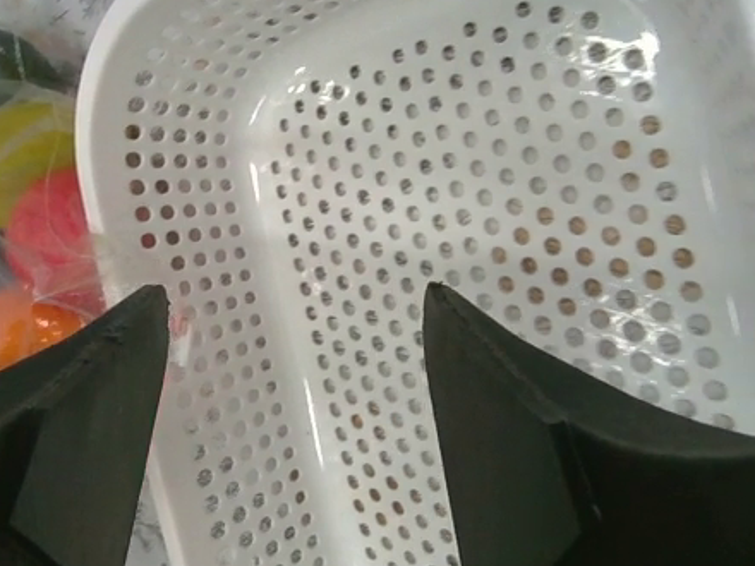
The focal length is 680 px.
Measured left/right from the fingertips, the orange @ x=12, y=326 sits 5 in to the left.
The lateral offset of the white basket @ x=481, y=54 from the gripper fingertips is 3 in to the right.
